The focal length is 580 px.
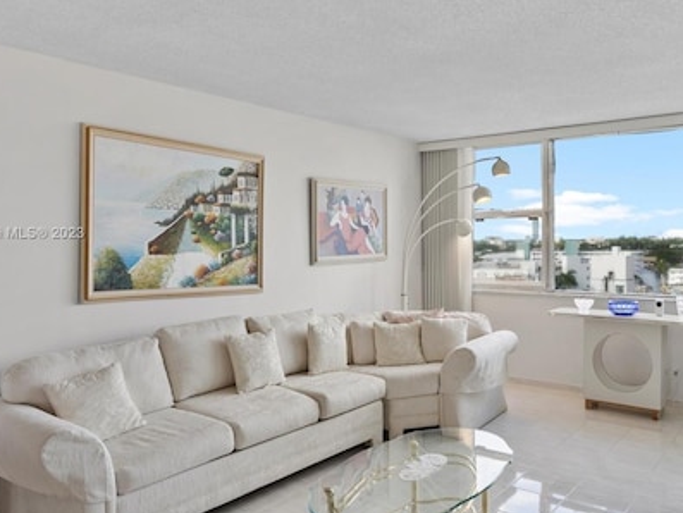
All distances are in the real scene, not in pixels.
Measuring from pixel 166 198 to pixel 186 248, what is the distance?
36 centimetres

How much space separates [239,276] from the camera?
14.3 feet

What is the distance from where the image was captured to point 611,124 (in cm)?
478

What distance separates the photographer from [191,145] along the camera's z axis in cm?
402

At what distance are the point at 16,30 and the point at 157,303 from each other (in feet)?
5.68

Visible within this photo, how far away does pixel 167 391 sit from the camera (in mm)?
3514

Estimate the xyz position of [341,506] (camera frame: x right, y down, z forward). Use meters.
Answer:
(0.01, 1.01, 2.40)

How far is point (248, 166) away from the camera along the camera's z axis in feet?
14.4

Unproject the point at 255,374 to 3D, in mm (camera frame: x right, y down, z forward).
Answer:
(-518, 731, 3739)

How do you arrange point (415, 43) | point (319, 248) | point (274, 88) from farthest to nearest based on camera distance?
1. point (319, 248)
2. point (274, 88)
3. point (415, 43)

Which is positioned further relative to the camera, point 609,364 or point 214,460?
point 609,364

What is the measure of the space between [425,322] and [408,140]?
221cm

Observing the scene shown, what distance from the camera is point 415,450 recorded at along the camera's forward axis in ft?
9.54

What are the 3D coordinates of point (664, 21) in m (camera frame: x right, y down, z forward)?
(1.51, -1.10, 2.50)

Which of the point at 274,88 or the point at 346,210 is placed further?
the point at 346,210

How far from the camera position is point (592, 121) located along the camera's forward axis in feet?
15.7

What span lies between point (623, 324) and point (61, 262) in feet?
13.0

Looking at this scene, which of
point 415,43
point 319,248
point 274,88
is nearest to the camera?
point 415,43

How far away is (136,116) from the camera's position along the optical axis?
3781 millimetres

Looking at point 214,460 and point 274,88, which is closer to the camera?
point 214,460

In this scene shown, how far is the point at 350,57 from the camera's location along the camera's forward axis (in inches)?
128

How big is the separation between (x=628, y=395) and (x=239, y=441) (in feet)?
10.1

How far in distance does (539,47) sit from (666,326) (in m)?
2.64
